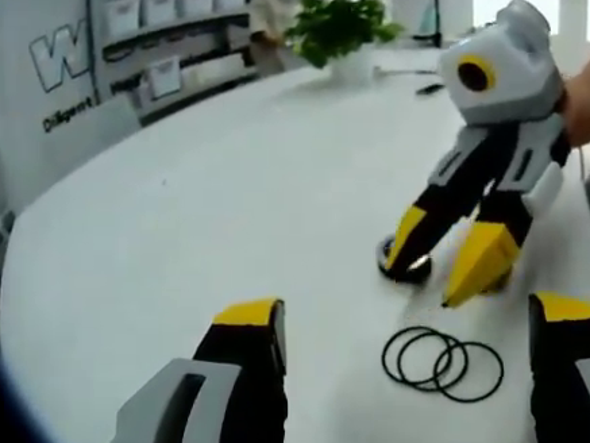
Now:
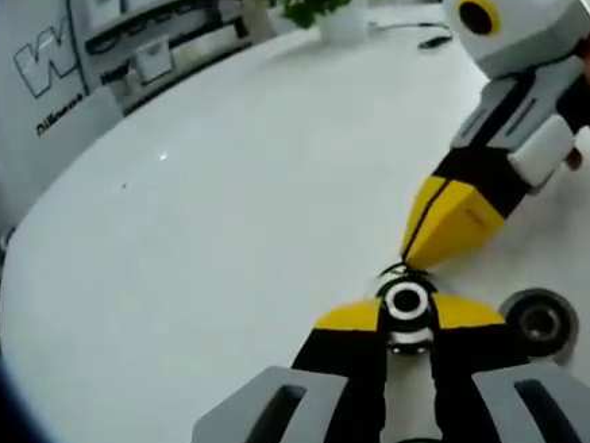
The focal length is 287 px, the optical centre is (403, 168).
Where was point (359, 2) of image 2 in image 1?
[367, 48]
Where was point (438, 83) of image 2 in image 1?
[429, 124]
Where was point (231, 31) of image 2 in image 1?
[238, 60]
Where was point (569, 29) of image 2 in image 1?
moved
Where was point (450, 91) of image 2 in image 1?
[438, 131]
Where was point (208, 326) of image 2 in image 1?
[262, 273]
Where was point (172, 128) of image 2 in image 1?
[201, 143]
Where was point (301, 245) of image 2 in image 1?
[332, 225]
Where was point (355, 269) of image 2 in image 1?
[370, 238]
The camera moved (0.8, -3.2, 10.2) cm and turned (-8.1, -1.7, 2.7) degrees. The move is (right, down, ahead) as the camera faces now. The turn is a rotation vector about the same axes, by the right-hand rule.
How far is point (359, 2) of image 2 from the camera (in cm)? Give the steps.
In image 1: (367, 48)
Lens distortion: too large to triangulate
Estimated depth ≈ 66.4 cm
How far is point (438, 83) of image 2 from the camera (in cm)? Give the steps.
In image 1: (429, 124)
Lens distortion: small
With the camera's turn undone = (429, 124) rotated by (8.1, 1.7, -2.7) degrees = (435, 80)
Parallax in x = 435 − 438 = -3 px, too small to triangulate
Estimated depth ≈ 39.2 cm
